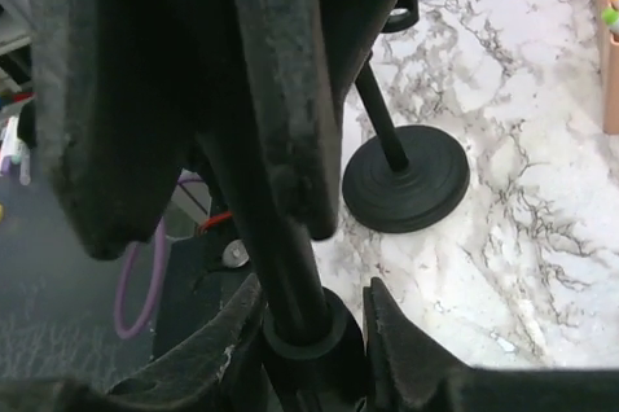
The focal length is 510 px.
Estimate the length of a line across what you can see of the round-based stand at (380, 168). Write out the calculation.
True size ≈ 10.0 cm
Opposite edges: (347, 206), (419, 125)
Size in the image = √((419 − 347)² + (206 − 125)²) = 108 px
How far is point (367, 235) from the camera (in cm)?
43.1
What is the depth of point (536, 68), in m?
0.484
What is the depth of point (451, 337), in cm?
35.4
